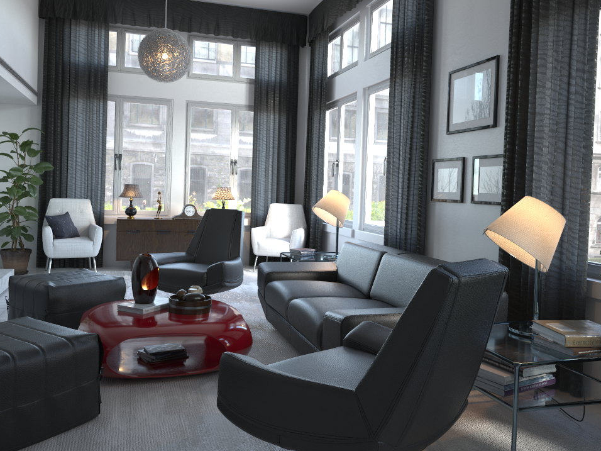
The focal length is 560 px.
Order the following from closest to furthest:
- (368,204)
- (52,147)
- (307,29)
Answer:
(368,204), (52,147), (307,29)

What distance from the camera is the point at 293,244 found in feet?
21.6

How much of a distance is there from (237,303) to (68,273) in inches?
58.0

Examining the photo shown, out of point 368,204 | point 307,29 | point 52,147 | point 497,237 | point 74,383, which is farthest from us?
point 307,29

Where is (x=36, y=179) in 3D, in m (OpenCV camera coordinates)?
(-2.77, -0.48, 5.87)

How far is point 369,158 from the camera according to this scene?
5687 millimetres

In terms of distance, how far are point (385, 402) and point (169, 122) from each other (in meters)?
5.90

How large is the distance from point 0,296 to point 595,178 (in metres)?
4.71

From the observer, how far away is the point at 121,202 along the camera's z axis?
684 cm

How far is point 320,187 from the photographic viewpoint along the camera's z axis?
21.8 ft

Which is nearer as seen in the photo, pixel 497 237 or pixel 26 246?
pixel 497 237

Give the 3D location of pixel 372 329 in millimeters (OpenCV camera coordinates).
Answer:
(309, 446, 2403)

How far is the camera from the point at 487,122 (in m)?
3.66

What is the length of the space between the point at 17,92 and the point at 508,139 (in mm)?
4690

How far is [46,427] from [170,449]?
1.66 feet

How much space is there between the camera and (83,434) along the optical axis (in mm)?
2301

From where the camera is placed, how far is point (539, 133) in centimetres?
308

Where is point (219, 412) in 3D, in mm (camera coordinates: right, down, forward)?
(-360, 834, 2524)

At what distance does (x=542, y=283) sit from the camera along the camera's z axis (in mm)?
2987

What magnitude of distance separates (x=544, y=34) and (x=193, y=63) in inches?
193

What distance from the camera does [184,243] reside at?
6.61 metres

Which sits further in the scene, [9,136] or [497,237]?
[9,136]

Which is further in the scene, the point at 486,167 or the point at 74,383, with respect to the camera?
the point at 486,167
